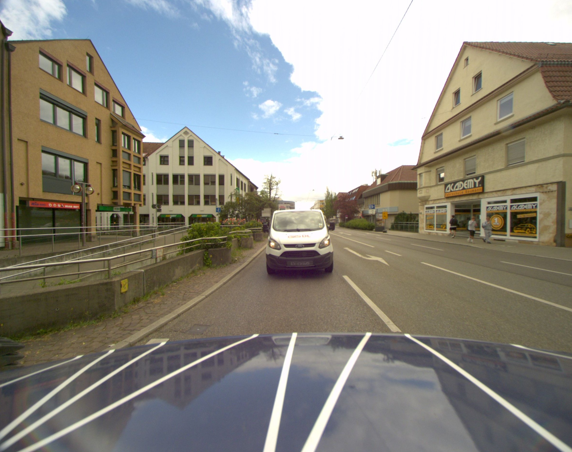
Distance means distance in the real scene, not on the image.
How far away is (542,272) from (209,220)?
39.2 meters

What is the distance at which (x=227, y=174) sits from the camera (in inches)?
1457

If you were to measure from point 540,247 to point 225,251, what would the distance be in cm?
1651

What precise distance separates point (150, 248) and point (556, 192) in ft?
83.7

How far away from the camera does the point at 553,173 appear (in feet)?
35.6

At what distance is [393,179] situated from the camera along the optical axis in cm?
3766

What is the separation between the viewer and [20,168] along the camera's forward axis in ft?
42.8

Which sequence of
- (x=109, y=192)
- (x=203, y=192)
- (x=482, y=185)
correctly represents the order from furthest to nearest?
1. (x=203, y=192)
2. (x=109, y=192)
3. (x=482, y=185)

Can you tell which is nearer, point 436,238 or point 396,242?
point 396,242

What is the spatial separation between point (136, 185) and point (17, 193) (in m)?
8.64

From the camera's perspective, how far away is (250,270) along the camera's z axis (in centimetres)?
774

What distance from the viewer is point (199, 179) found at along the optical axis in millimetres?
36975

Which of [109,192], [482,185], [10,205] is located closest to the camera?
[10,205]

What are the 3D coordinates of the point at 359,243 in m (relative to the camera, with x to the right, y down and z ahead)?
(5.12, 1.20, 15.00)

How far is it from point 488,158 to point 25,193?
29.4 metres

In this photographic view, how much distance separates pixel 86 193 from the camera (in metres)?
14.7

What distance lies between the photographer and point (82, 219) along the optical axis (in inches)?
560

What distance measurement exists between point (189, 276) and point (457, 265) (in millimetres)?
8807

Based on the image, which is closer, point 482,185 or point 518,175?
point 518,175

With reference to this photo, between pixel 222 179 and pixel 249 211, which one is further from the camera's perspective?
pixel 222 179

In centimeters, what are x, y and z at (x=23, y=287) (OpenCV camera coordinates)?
(-1107, 260, 977)

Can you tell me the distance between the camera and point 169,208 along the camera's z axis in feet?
121

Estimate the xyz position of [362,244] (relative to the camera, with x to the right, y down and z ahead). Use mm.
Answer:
(4942, 1211, 13912)
